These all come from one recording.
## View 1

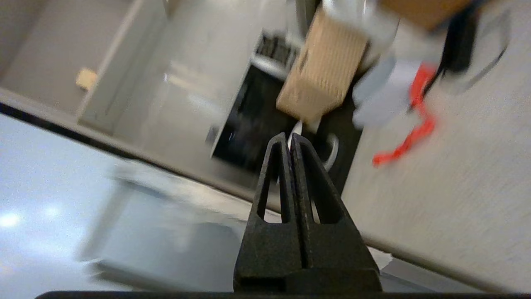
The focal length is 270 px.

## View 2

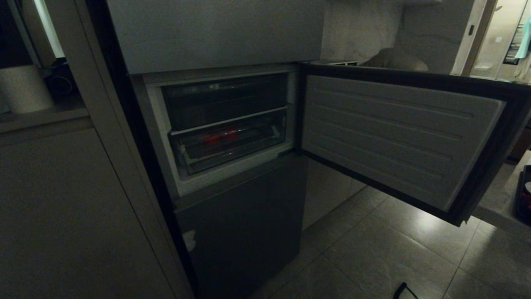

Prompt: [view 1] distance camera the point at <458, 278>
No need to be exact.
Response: The point at <458, 278> sits about 28 centimeters away.

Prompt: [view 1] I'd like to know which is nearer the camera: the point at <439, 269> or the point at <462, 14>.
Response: That would be the point at <439, 269>.

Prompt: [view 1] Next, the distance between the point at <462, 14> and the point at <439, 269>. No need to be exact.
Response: Straight line: 37 centimeters.

